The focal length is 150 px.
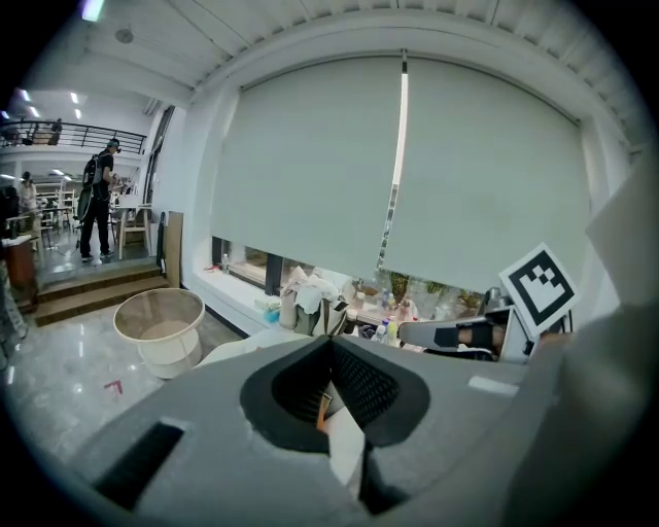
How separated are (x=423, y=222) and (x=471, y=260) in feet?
1.18

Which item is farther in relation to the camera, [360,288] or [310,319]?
[360,288]

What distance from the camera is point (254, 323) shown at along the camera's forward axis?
1099 millimetres

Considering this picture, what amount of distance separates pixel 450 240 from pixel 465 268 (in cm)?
18.9

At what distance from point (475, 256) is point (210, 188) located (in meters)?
2.33

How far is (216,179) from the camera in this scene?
1354 mm

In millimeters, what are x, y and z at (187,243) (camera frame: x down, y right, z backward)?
(-196, -1572, -1373)

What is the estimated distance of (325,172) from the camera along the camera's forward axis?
942mm

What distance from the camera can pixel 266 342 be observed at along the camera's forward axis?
2.591ft

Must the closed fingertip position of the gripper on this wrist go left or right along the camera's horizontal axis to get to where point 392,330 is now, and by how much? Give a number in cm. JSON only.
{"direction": "right", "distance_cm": 37.2}

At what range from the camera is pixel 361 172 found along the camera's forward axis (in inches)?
34.10

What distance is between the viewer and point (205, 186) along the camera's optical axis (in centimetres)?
129.2

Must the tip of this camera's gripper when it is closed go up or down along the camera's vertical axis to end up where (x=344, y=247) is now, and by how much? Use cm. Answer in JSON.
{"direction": "up", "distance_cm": 13.8}

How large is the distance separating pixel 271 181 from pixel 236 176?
0.48 m

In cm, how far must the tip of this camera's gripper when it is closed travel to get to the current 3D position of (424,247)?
88.6

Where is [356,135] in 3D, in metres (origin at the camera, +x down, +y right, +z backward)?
(-0.813, 0.175, -0.837)

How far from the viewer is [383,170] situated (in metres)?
0.82

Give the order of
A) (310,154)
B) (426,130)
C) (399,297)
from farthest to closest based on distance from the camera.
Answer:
(399,297)
(310,154)
(426,130)

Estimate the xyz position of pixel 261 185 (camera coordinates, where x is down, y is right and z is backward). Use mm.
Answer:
(-615, -559, -1138)

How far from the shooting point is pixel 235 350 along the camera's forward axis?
2.358ft

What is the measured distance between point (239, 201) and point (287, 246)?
2.243 ft

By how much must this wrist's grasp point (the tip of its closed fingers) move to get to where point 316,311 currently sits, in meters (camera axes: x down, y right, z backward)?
(0.244, -0.085, -0.780)

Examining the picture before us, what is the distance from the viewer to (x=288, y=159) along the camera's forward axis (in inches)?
40.20

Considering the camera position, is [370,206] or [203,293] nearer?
[370,206]

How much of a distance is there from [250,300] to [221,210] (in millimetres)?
965

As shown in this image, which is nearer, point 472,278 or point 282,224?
point 472,278

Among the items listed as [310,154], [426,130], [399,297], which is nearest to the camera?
[426,130]
